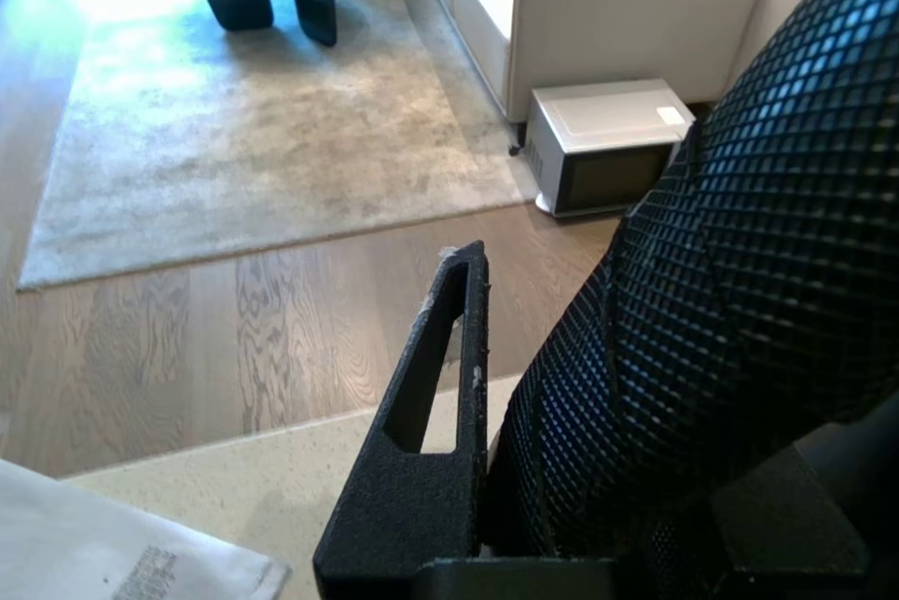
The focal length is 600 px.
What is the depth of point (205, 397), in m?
1.575
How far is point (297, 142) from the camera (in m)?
2.240
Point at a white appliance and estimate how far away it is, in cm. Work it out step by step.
Location: (607, 128)
Edges: (605, 83), (615, 208)
Apparent size = √((615 - 605)² + (208 - 83)²) = 125 px
Actual size ≈ 41.2 cm
Depth = focal length × actual size / apparent size = 600 × 41.2 / 125 = 197.8 cm
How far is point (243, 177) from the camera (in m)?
2.117
